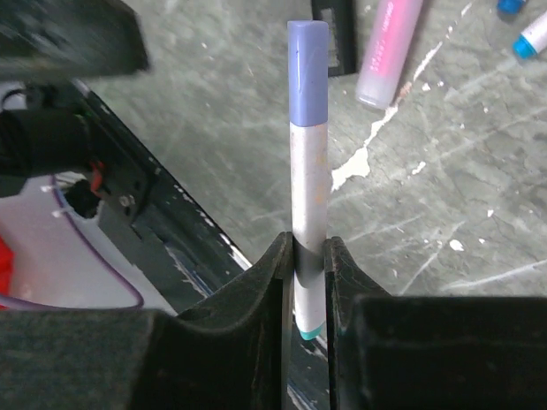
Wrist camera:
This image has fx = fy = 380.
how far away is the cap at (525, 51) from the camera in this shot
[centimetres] Close to 18.7 centimetres.
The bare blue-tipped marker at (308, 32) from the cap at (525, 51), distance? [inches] 5.2 inches
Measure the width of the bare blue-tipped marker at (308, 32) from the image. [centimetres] Somewhere near 1.3 centimetres.
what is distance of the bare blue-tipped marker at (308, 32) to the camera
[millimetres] Roughly 108 millimetres.
